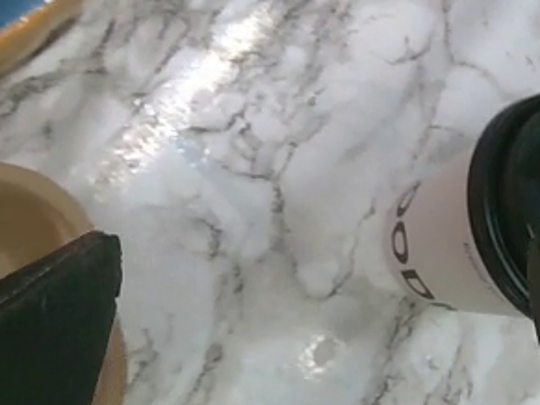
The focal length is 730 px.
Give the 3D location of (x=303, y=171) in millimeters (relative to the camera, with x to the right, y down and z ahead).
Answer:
(16, -15, 346)

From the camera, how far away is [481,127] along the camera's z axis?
14.92 inches

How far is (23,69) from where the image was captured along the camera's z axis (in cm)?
31.8

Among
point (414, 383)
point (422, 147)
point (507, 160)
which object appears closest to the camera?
point (507, 160)

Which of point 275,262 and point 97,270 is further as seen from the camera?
point 275,262

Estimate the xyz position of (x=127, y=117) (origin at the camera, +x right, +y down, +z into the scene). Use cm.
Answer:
(-6.2, -3.7, 32.6)

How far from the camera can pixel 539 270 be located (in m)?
0.139

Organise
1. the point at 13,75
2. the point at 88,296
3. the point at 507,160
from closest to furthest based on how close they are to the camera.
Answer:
the point at 88,296, the point at 507,160, the point at 13,75

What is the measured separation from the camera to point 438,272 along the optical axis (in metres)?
0.293

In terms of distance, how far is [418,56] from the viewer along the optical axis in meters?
0.376

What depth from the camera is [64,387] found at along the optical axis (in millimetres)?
127

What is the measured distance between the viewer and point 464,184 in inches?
10.17

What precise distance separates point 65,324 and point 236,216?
20.6cm

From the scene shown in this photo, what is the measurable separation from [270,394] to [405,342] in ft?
0.228

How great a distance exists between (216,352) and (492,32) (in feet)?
0.752

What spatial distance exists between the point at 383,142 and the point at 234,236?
90mm

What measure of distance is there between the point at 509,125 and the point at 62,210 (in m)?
0.153

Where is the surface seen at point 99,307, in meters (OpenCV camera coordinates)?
(-0.032, 0.019, 0.143)

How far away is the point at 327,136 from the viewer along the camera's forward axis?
352 millimetres

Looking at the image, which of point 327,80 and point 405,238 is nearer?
point 405,238

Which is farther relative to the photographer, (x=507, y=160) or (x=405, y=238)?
(x=405, y=238)

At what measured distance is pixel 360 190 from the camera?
0.352 m

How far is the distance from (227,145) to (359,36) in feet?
0.306
